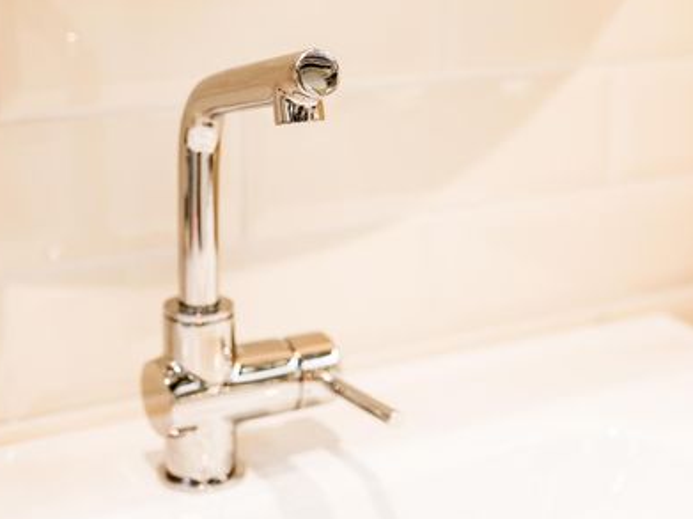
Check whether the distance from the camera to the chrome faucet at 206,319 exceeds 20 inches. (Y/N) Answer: Y.
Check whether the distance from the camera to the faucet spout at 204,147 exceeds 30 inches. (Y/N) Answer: Y.
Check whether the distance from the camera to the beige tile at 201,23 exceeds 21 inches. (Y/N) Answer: Y.
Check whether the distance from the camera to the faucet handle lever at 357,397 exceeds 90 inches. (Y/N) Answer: N.
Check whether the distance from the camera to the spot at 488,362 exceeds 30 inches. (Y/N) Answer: Y.
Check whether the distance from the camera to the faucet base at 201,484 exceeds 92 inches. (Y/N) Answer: N.
